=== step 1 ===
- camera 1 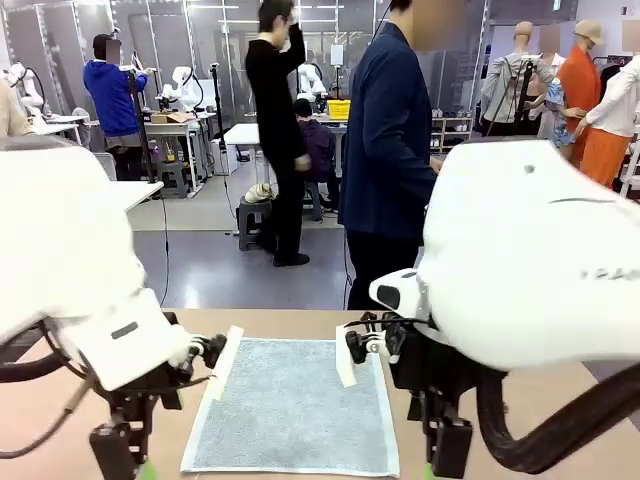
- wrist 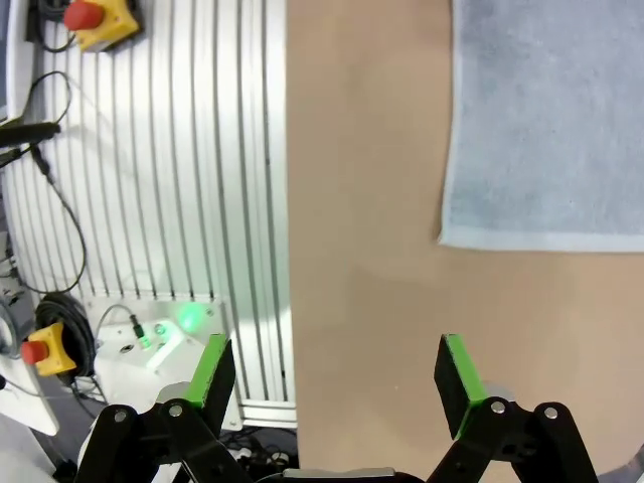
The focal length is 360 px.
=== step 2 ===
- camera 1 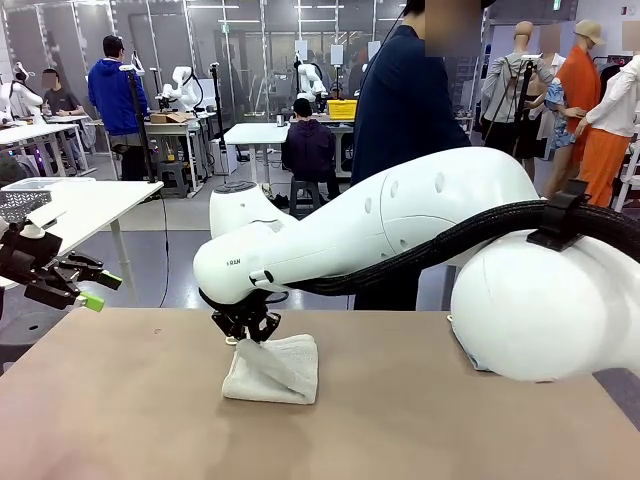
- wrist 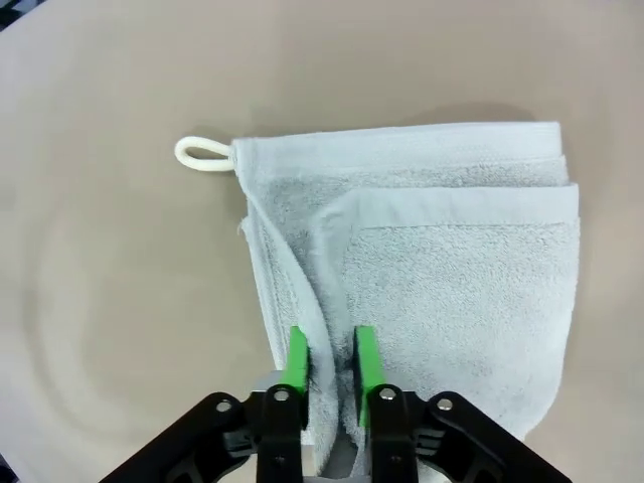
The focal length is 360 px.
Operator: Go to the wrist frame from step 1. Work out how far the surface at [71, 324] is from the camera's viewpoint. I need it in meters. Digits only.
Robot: 0.500
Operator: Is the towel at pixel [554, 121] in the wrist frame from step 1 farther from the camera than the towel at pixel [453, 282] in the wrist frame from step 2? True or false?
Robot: true
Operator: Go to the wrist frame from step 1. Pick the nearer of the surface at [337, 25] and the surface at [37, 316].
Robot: surface at [337, 25]
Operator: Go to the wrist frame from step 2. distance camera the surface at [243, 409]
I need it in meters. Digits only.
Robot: 0.097
